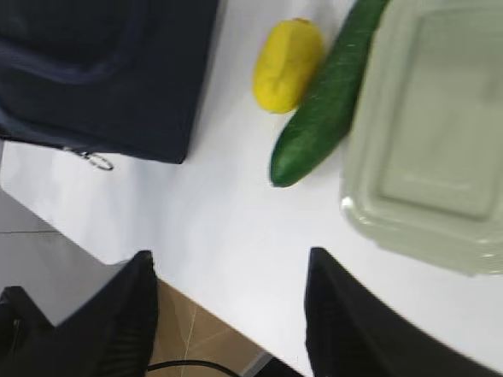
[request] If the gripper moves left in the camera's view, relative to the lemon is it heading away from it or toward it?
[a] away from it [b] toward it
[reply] [a]
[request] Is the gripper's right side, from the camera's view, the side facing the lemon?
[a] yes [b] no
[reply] [a]
